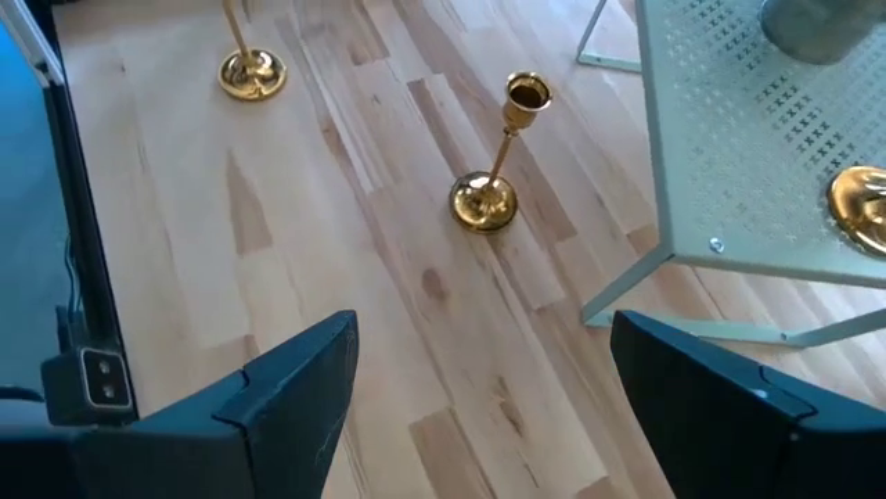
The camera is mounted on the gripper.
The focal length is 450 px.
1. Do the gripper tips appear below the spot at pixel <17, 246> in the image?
yes
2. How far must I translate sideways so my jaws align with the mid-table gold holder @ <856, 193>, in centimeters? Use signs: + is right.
+25.8
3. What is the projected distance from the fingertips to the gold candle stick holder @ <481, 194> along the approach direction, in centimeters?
32.2
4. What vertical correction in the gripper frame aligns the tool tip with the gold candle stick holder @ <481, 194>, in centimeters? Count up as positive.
-4.5
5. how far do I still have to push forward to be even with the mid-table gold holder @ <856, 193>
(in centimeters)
19.5
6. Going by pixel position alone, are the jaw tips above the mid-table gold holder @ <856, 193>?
no
